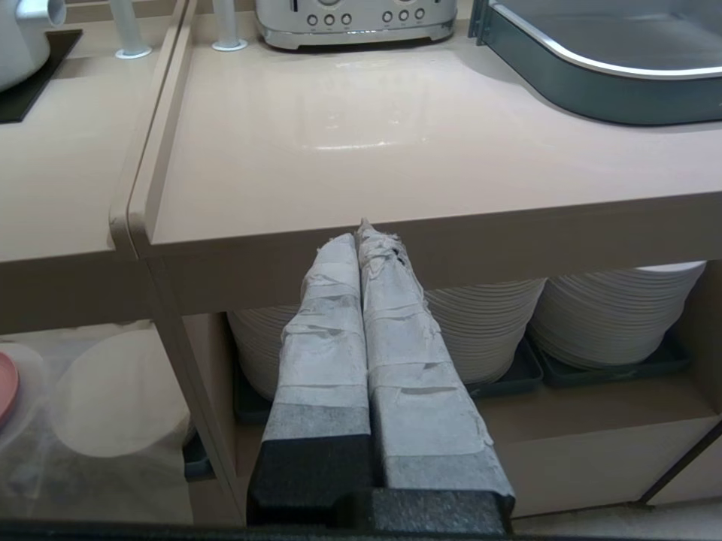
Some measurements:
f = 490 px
**What depth would a depth sensor at the camera report for the point at (x=127, y=137), in cm?**
54.1 centimetres

**Where along the depth axis is the point at (x=349, y=216), counting from the camera, in cm?**
43.8 centimetres

**Need depth of the white plate stacks seen at (x=617, y=315) from the camera. Give it in cm.**
79.9 centimetres

**How do the point at (x=544, y=248) and the point at (x=220, y=361) compare, which is closer to the camera?**
the point at (x=544, y=248)

**How far into the scene is the point at (x=38, y=380), counting from the camera, in cm?**
76.6 centimetres

**If I'm looking through this camera, how far away is the point at (x=395, y=145), in cm?**
53.5 centimetres

